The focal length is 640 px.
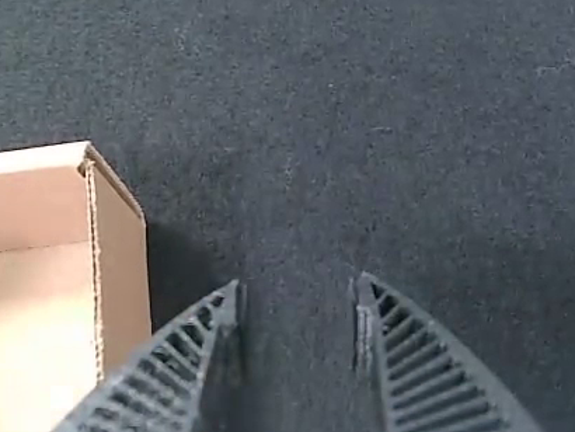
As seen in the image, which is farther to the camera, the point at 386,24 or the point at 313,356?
the point at 386,24

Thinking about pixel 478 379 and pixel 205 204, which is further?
pixel 205 204

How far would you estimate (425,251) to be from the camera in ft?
0.681

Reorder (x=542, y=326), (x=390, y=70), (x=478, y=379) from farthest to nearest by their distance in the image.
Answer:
1. (x=390, y=70)
2. (x=542, y=326)
3. (x=478, y=379)

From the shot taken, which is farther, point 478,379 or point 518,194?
point 518,194

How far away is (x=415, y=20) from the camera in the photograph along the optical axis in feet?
0.796

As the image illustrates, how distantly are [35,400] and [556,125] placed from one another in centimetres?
19.4

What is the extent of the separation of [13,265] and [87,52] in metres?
0.090

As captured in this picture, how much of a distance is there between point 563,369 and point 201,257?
12.0 centimetres

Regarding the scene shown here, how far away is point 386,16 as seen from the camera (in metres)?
0.245

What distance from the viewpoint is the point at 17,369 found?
0.667ft

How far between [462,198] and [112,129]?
0.129 m

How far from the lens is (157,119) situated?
239mm

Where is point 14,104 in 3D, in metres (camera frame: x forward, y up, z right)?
(0.248, 0.043, -0.104)

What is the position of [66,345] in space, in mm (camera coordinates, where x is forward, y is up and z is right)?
(204, -41, -70)

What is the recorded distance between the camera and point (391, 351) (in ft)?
0.362

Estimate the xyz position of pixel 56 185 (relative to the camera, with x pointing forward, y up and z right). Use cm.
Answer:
(18.1, 0.8, -6.4)

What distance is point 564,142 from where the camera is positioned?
0.712 ft

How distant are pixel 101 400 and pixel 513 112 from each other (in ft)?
0.582

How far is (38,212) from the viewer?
19.5cm

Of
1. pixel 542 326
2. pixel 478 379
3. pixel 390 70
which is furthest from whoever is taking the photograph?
pixel 390 70

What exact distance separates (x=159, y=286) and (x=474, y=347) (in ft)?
0.340

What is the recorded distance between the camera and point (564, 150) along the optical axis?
216mm
